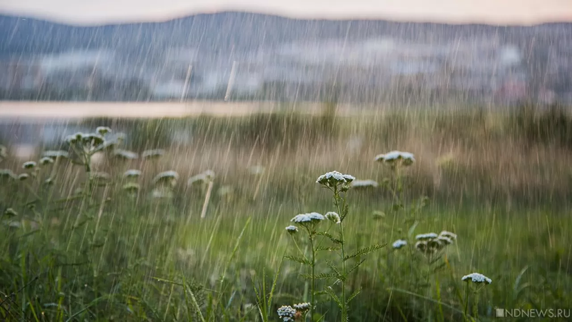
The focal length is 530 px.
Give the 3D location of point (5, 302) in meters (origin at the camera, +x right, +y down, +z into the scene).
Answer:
(-1.23, 0.62, 2.30)

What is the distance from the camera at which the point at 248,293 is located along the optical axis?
270cm

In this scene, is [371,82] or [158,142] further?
[371,82]

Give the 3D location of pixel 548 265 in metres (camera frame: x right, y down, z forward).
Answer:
(1.69, 0.67, 3.38)

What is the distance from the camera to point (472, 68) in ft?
27.1

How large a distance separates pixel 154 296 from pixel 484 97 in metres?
5.82

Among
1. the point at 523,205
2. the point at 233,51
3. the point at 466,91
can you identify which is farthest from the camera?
the point at 233,51

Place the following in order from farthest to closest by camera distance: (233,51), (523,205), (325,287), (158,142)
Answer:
(233,51) > (158,142) > (523,205) > (325,287)

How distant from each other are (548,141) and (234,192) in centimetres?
349

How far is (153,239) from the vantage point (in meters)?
3.11

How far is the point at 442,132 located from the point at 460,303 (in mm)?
4074

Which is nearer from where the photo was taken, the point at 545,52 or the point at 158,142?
the point at 158,142

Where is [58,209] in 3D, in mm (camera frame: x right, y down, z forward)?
(-1213, 256, 2799)

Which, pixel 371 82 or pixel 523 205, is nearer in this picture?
pixel 523 205

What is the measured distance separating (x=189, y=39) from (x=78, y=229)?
246 inches

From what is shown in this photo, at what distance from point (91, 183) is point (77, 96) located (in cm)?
570

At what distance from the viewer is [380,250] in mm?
3371

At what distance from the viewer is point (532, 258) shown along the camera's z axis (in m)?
3.54

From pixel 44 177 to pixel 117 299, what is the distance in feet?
5.61

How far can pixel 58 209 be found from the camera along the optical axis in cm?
281

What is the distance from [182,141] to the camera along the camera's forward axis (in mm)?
6473

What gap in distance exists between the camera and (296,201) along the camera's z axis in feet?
16.4

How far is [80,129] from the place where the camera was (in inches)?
242
